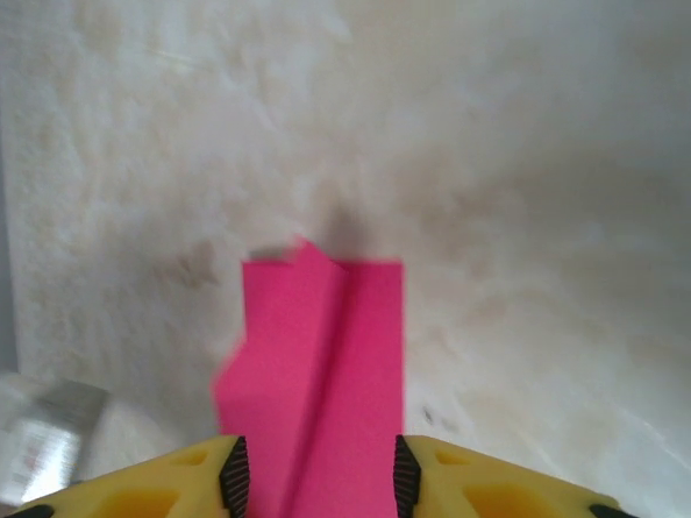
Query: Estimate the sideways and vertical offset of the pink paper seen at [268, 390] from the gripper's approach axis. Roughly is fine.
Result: Shift 1 inch to the left and 2 inches down.
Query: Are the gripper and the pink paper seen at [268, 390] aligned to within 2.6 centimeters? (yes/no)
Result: No
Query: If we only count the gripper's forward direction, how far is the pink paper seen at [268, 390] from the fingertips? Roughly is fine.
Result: Roughly 3 inches ahead of the tips.
